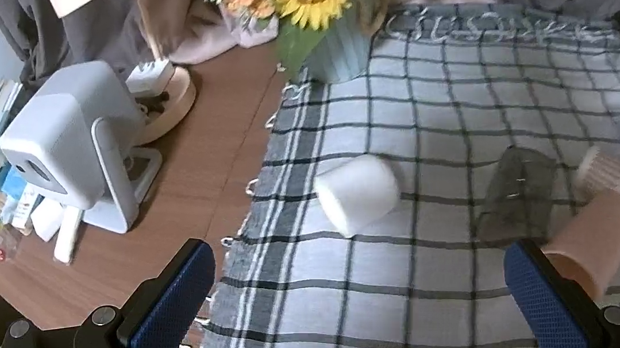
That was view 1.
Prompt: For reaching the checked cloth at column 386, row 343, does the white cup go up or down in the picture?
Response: down

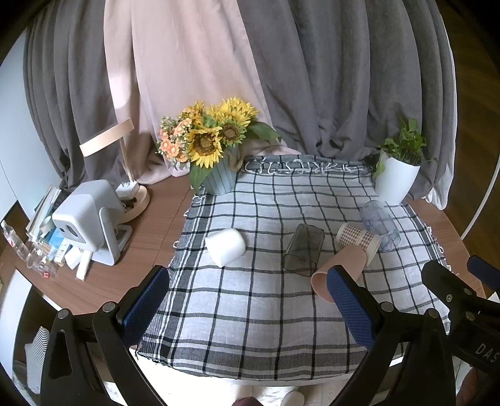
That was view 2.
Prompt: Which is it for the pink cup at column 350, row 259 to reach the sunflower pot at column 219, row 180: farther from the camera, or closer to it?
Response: farther

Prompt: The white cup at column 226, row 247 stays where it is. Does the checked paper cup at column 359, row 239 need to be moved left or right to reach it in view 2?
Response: left

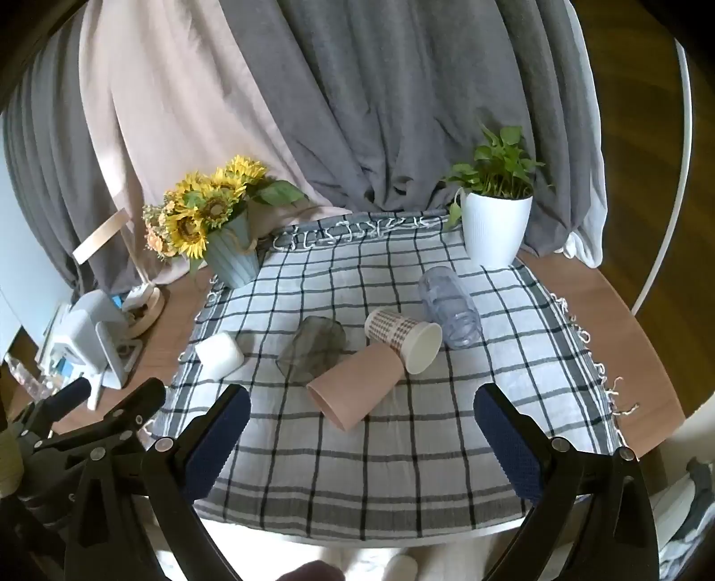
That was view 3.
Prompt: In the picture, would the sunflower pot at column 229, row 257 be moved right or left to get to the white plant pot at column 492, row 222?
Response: right

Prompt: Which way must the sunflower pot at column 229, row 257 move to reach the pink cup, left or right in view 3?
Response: right

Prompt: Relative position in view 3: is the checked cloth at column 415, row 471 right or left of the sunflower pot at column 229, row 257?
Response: right

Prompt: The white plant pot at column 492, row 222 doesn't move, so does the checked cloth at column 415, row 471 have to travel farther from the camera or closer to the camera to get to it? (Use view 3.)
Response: farther

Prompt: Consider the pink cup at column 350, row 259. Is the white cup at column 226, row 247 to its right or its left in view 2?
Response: left

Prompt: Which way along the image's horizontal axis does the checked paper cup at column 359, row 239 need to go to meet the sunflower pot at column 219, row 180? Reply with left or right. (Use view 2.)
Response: left

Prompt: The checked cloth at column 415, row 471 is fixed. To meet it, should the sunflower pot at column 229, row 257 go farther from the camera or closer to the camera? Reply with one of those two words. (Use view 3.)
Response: closer

